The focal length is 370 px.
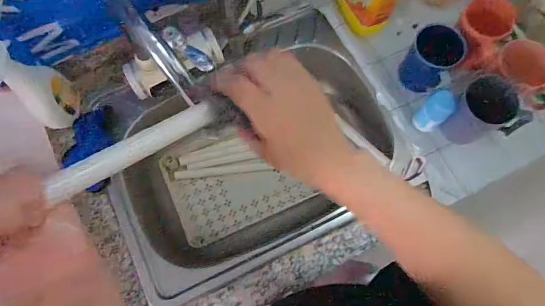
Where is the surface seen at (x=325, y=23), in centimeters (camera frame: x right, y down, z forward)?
(10.5, -25.6, 72.2)

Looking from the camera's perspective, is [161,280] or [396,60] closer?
[161,280]

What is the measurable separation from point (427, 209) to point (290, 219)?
231 mm

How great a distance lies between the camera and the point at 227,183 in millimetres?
787

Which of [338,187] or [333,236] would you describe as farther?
[338,187]

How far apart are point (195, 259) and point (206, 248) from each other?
2.4 centimetres

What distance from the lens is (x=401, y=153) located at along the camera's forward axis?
65.0 centimetres

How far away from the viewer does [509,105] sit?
2.029 ft

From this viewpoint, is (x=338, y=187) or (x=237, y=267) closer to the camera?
(x=237, y=267)

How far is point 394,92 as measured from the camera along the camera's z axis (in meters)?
0.666

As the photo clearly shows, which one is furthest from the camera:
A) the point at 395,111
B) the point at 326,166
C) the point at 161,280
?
the point at 326,166

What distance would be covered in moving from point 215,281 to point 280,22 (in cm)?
50.1

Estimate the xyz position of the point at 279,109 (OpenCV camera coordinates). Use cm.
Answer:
(1.5, -8.8, 74.7)

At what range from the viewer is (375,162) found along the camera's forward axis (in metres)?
0.680

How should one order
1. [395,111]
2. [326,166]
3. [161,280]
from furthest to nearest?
[326,166]
[395,111]
[161,280]

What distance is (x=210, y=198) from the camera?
77.9 centimetres

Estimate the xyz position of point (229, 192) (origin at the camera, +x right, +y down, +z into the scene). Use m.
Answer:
(-0.092, 0.084, 0.784)

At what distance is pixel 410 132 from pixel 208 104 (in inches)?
18.22

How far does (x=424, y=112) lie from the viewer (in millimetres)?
655

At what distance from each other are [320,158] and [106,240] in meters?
0.416

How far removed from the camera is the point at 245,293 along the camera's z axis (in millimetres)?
603

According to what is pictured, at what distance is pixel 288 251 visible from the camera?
614 mm

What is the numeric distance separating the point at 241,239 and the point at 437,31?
0.485 meters
